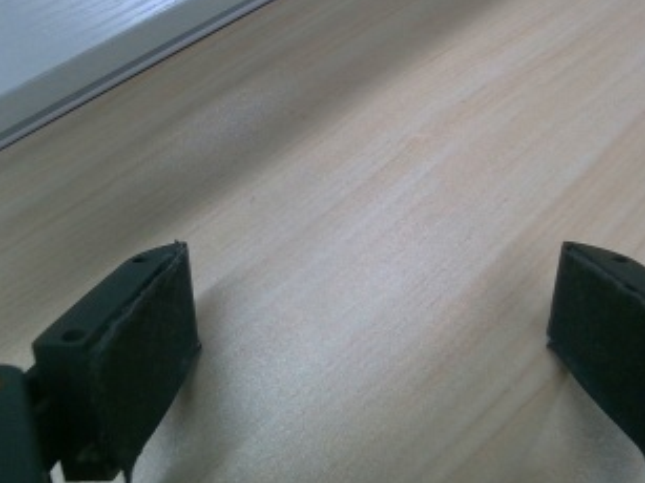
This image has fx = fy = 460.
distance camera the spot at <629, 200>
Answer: 120 millimetres
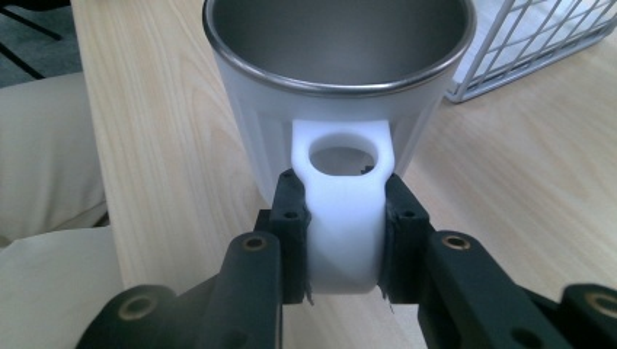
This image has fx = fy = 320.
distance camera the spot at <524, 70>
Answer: 225 millimetres
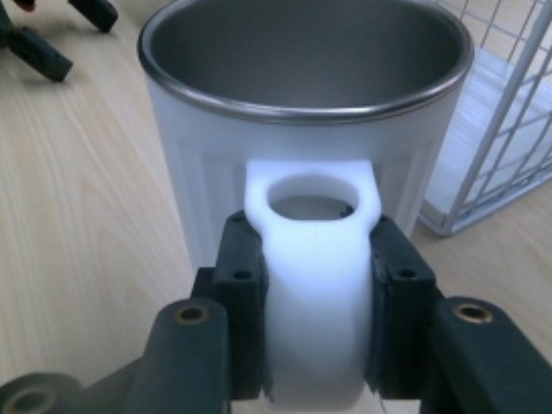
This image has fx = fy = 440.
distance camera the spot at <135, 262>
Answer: 224 millimetres
